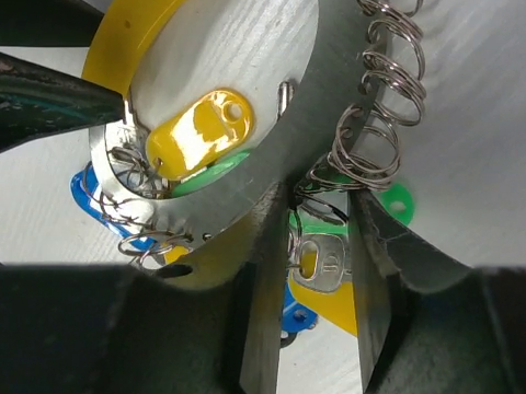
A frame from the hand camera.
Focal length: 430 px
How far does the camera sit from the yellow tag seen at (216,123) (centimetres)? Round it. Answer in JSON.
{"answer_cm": 16}
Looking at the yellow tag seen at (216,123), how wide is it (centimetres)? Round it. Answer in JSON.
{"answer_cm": 2}
